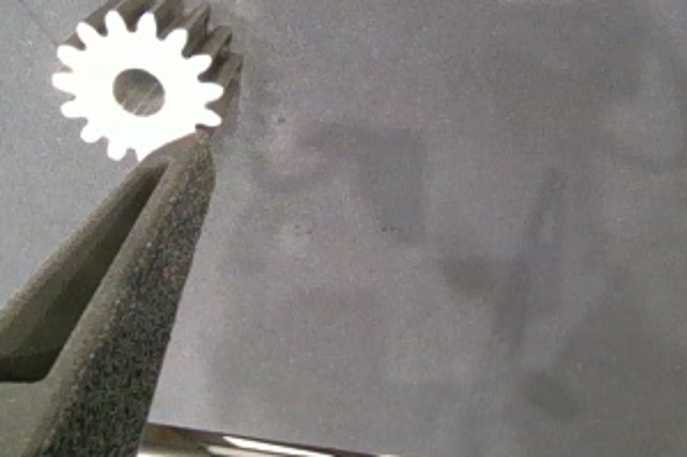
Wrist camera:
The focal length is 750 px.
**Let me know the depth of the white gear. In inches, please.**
8.7 inches

